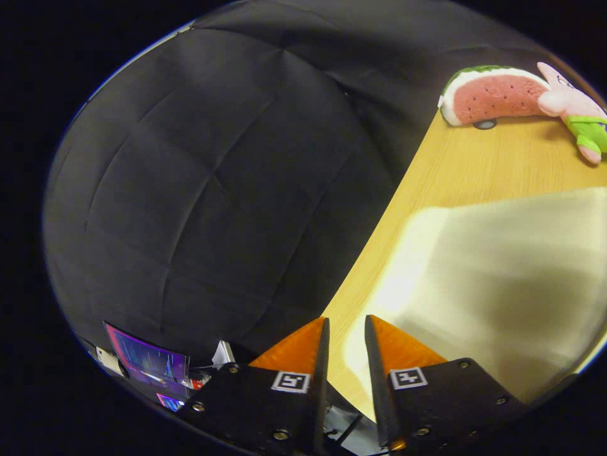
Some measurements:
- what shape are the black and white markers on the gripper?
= They're roughly square.
- Straight-line distance, the spot at pixel (513, 272) to the wooden table at pixel (470, 164) in centimetres? No need to be exact. Number only.
= 24
- I need to know which of the spot at (189, 235) and the spot at (363, 121) is farther from the camera.
= spot at (363, 121)
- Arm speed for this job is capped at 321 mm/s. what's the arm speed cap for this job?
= The arm speed is capped at 321 mm/s.
- Does the camera see the spot at pixel (513, 272) from a shorter distance than the wooden table at pixel (470, 164)? True or false?
= True.
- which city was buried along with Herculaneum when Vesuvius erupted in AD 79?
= Pompeii
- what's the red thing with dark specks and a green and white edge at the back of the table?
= It's a plush watermelon slice.
- Determine whether the spot at (327, 103) or the spot at (289, 348) is closer to the camera.
= spot at (289, 348)
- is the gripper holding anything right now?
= No, the jaws are open with nothing between them.
